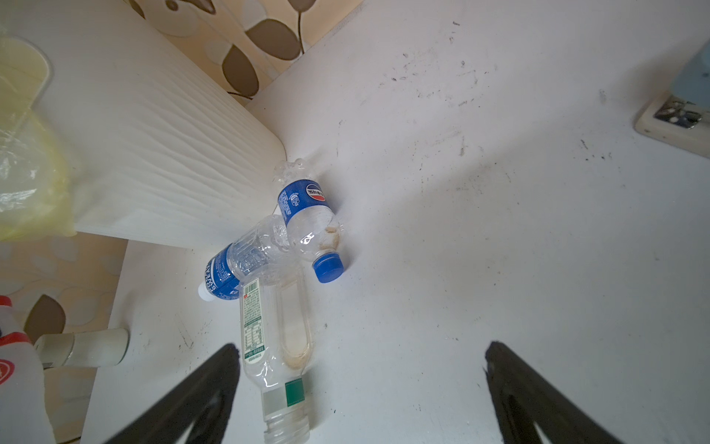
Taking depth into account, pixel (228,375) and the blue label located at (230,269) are 25 centimeters apart.
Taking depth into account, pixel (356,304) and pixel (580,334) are 19 centimeters apart.
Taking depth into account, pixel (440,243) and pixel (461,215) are 3 centimeters apart.
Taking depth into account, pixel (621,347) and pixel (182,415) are 25 centimeters apart.
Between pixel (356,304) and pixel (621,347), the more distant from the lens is pixel (356,304).
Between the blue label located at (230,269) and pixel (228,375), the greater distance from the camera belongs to the blue label located at (230,269).
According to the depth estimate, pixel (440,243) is 25 centimeters from the camera.
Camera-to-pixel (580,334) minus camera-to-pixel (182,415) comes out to 11 centimeters.
